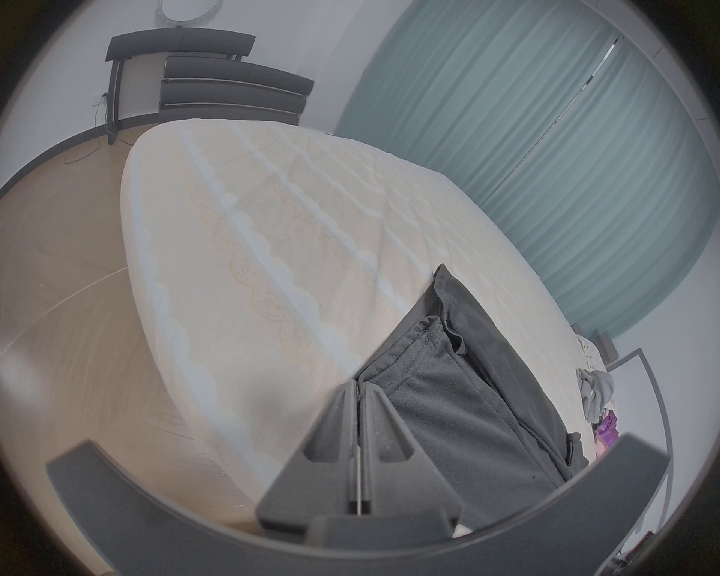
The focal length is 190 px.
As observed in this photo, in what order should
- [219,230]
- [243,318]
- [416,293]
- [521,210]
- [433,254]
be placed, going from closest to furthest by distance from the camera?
1. [243,318]
2. [219,230]
3. [416,293]
4. [433,254]
5. [521,210]

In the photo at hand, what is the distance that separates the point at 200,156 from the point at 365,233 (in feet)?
0.688

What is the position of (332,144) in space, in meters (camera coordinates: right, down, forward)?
(-0.056, -0.306, 0.354)

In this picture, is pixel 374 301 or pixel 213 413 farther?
pixel 374 301

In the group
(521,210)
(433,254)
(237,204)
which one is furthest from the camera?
(521,210)

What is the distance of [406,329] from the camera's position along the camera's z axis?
14.9 cm

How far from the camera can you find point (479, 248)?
0.418 m

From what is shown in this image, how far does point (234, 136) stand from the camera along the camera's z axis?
202mm

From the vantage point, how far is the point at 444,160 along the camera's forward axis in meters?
1.322

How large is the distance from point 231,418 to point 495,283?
43.3cm

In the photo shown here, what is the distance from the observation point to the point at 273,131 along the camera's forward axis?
0.848 ft

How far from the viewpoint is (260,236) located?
0.445 ft

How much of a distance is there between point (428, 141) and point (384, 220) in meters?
1.653

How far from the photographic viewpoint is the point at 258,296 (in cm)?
11.1

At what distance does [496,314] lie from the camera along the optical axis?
264 millimetres

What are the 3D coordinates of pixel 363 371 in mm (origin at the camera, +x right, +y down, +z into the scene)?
(3, 51, 115)

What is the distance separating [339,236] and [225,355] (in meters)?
0.137

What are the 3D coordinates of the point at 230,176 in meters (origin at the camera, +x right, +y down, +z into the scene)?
(-0.128, -0.111, 0.156)

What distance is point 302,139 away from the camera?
0.291 metres

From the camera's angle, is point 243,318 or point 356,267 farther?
point 356,267

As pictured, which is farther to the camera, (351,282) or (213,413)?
(351,282)

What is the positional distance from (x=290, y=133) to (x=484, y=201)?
59.92 inches

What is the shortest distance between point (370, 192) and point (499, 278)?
33.7cm
